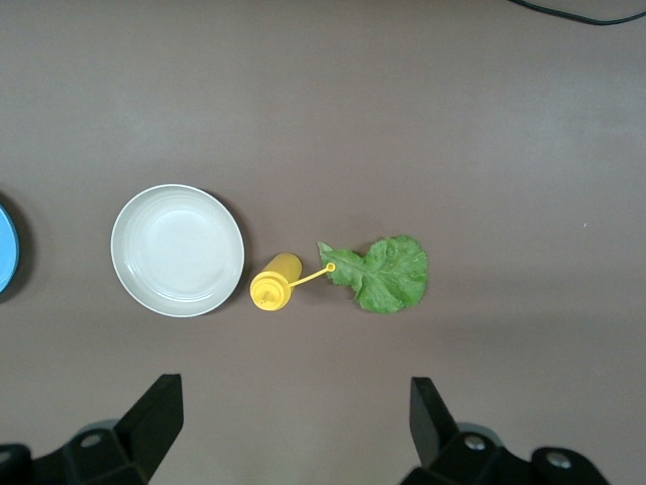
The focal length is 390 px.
sensor-to-pixel (110, 247) distance (cm): 59.6
pixel (506, 359) camera range (cm): 60.4
estimated depth of pixel (384, 302) (cm): 57.0
pixel (369, 101) z distance from camera (cm): 55.0
depth of pixel (308, 313) (cm): 60.3
pixel (291, 344) distance from lens (cm): 61.2
range pixel (384, 302) to pixel (110, 247) (cm): 42.4
